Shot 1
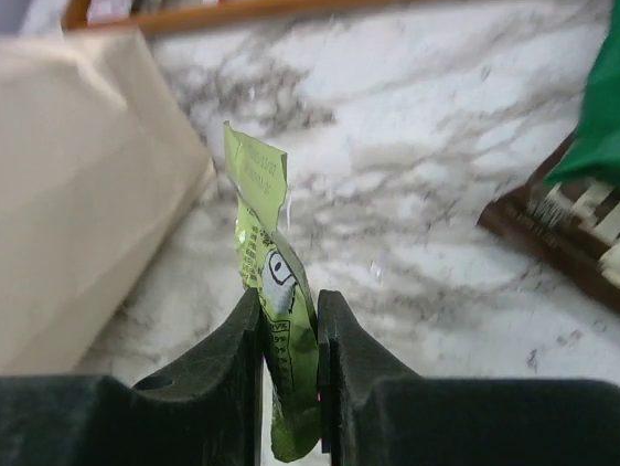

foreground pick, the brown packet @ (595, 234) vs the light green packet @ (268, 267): light green packet
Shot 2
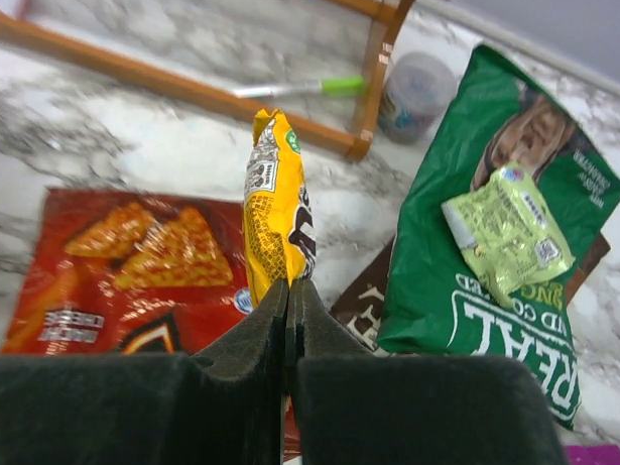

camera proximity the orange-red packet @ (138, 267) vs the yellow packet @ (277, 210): yellow packet
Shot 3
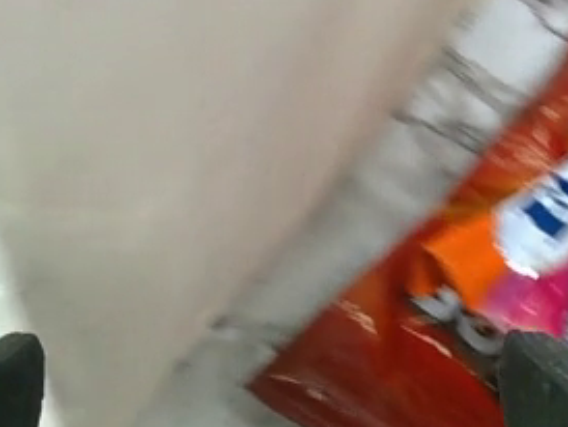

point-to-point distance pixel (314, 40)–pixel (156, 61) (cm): 6.9
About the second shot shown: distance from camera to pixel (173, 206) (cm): 26.0
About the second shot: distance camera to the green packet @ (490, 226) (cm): 27.5
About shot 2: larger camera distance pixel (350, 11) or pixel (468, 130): pixel (350, 11)
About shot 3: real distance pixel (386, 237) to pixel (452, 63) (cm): 9.3
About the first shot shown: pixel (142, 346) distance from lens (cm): 33.8
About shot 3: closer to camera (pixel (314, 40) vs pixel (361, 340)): pixel (314, 40)
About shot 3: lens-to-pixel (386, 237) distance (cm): 34.6
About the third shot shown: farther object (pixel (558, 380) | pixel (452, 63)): pixel (452, 63)
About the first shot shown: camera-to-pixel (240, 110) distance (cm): 36.7
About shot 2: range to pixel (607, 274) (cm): 38.8
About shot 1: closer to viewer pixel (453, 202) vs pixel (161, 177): pixel (453, 202)
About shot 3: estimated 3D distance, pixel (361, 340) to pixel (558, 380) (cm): 17.0
